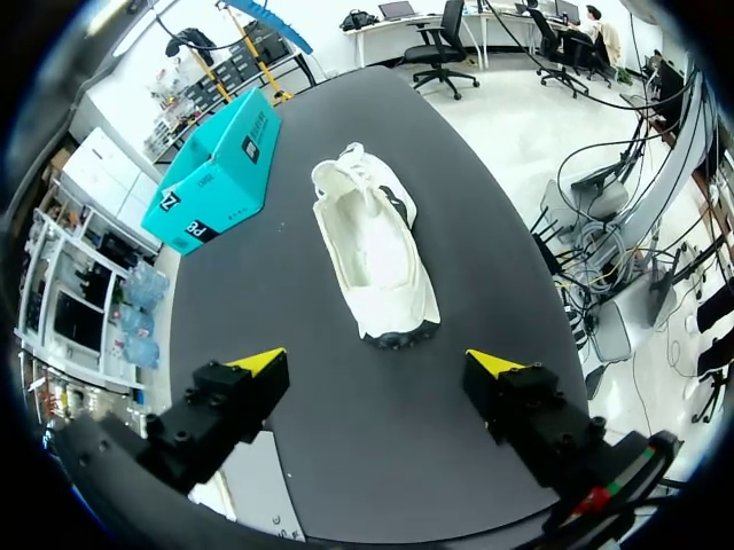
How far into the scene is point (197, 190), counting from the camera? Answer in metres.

Point (197, 190) sits about 0.339 m away.

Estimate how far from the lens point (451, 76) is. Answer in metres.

The depth is 1.663 m.

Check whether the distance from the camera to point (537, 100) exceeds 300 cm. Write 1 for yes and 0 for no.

0

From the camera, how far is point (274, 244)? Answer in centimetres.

38.4 cm, roughly.

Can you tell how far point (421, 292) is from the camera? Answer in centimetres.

Roughly 20.9 cm.

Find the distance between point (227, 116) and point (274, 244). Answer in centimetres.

Estimated: 53.1 cm.

